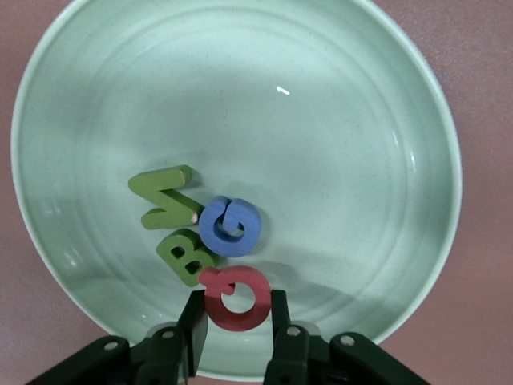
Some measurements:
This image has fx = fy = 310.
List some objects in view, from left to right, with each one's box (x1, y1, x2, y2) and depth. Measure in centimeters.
1. light green bowl: [12, 0, 462, 381], 13.8 cm
2. green letter: [128, 165, 204, 229], 15.7 cm
3. green letter: [156, 229, 219, 287], 17.2 cm

